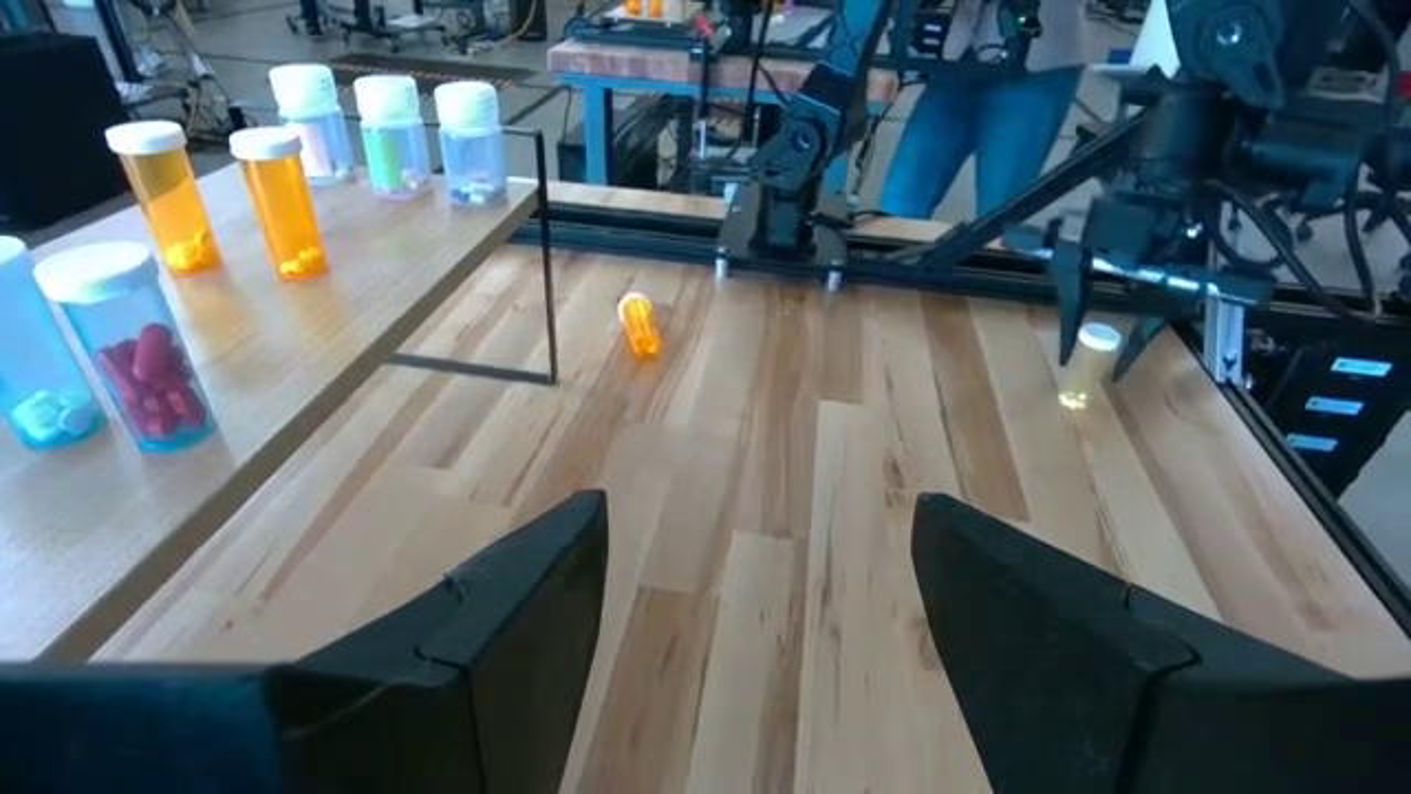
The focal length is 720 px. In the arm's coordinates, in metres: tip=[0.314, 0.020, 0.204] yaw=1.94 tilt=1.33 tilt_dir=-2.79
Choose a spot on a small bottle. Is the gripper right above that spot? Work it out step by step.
Small bottle: at (144, 142)
Going straight down, the gripper lands: below the picture
Error right in the picture ≈ -0.249 m
Error up in the picture ≈ 0.229 m
Picture right, in the arm's axes = (cos(yaw), sin(yaw)) = (cos(1.94), sin(1.94)) = (-0.361, 0.933)
Picture up, in the arm's axes = (-sin(yaw), cos(yaw)) = (-0.933, -0.361)
Move = error right × picture right + error up × picture up = -0.249 × (-0.361, 0.933) + 0.229 × (-0.933, -0.361) = (-0.124, -0.315) m
Target = tip + move = (0.314, 0.020) + (-0.124, -0.315) = (0.190, -0.295) m
Length of the move = √((-0.124)² + (-0.315)²) = 0.339 m
Lined up (within 0.02 m)? 0.339 ≥ 0.02, so no
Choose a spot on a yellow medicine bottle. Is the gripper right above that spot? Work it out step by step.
Yellow medicine bottle: at (267, 146)
Going straight down, the gripper lands: below the picture
Error right in the picture ≈ -0.197 m
Error up in the picture ≈ 0.230 m
Picture right, in the arm's axes = (cos(yaw), sin(yaw)) = (cos(1.94), sin(1.94)) = (-0.361, 0.933)
Picture up, in the arm's axes = (-sin(yaw), cos(yaw)) = (-0.933, -0.361)
Move = error right × picture right + error up × picture up = -0.197 × (-0.361, 0.933) + 0.230 × (-0.933, -0.361) = (-0.143, -0.267) m
Target = tip + move = (0.314, 0.020) + (-0.143, -0.267) = (0.171, -0.247) m
Length of the move = √((-0.143)² + (-0.267)²) = 0.303 m
Lined up (within 0.02 m)? 0.303 ≥ 0.02, so no
